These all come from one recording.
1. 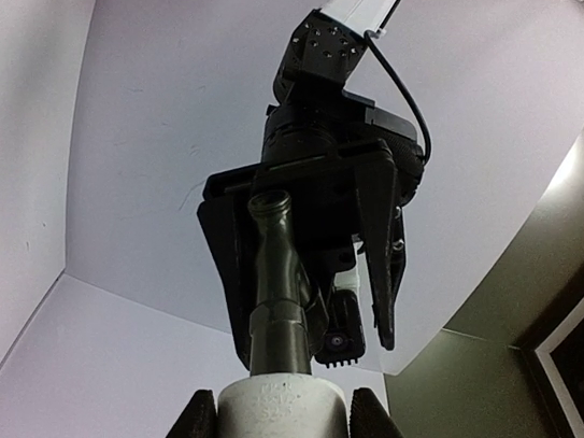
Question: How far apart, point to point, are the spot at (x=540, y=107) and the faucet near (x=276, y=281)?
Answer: Around 28.1 inches.

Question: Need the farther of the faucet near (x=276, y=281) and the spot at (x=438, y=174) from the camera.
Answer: The spot at (x=438, y=174).

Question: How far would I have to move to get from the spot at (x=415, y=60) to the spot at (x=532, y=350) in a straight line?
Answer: Around 64.2 inches.

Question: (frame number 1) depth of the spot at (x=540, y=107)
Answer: Around 23.1 inches.

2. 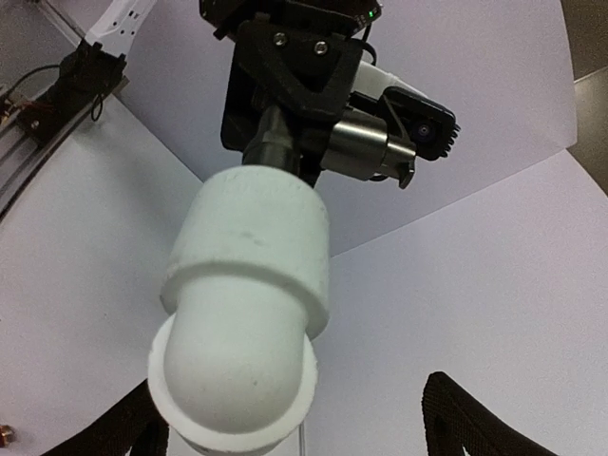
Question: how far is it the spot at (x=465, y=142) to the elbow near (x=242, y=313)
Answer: Around 32.3 inches.

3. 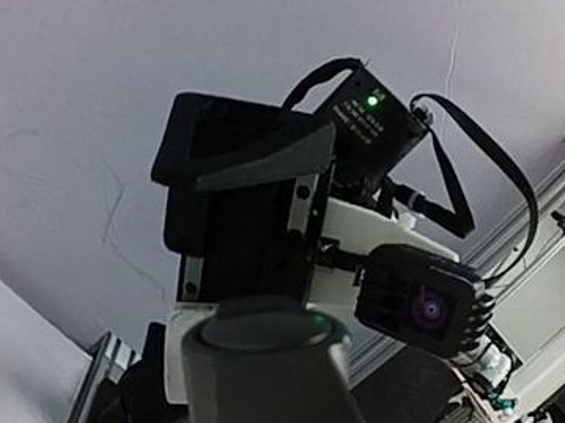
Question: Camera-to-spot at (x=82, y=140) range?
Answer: Around 26.6 inches.

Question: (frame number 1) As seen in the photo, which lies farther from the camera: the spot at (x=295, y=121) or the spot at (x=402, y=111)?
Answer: The spot at (x=402, y=111).

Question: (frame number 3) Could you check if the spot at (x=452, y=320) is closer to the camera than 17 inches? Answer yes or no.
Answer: Yes.

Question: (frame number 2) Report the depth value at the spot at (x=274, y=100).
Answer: Around 4.8 inches.

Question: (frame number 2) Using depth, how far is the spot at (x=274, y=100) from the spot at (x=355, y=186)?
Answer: Around 28.2 inches.

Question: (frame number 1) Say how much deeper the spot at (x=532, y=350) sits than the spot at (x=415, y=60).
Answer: Around 36.6 inches.

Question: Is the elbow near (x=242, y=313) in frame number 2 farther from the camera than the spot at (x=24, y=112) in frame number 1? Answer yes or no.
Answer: No.

